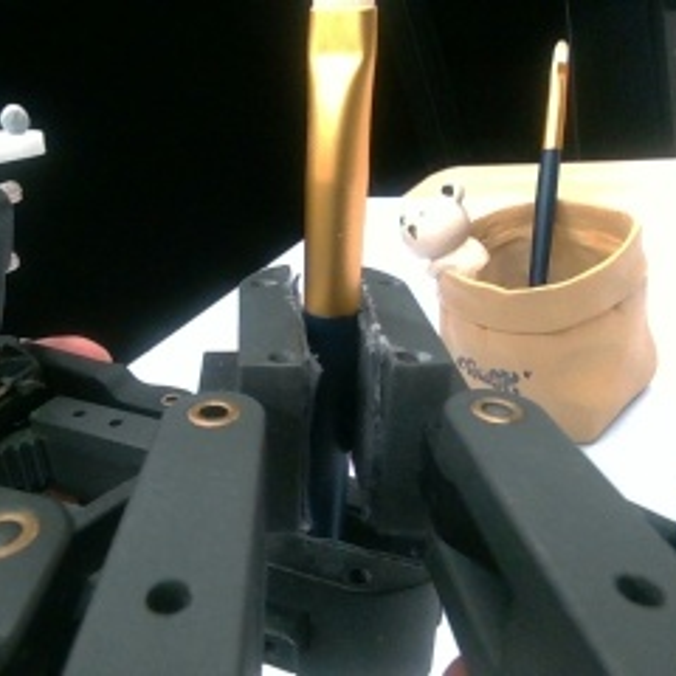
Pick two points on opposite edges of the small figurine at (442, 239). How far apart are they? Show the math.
True size: about 2.8 cm
Edge pixels: (426, 198), (453, 266)
Size in pixels = sqrt((453 - 426)^2 + (266 - 198)^2) = 73 px
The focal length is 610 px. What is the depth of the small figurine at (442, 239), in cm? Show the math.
Depth = focal length * true size / size in pixels = 610 * 2.8 / 73 = 23.4 cm
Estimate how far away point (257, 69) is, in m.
1.089
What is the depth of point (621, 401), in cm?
23.7
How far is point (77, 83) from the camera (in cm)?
92.4
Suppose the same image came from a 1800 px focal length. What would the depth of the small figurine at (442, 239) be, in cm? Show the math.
Depth = focal length * true size / size in pixels = 1800 * 2.8 / 73 = 69.0 cm
